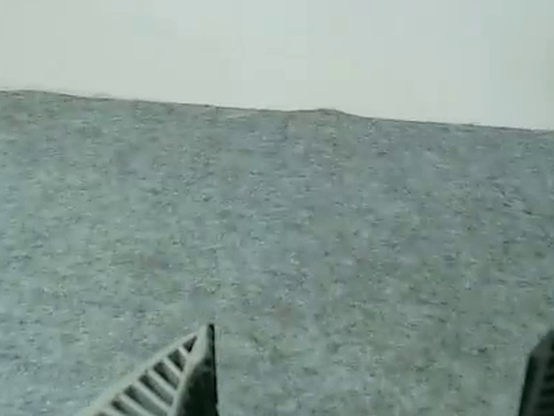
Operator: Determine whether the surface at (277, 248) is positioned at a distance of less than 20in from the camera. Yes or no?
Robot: Yes
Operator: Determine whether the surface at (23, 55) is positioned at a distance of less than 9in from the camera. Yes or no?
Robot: No
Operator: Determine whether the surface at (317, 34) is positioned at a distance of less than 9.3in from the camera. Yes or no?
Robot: No
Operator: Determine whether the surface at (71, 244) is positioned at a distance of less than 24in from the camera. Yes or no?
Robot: Yes
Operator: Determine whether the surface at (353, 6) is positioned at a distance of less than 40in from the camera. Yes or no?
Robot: Yes
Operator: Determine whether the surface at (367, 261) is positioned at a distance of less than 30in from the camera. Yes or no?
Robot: Yes
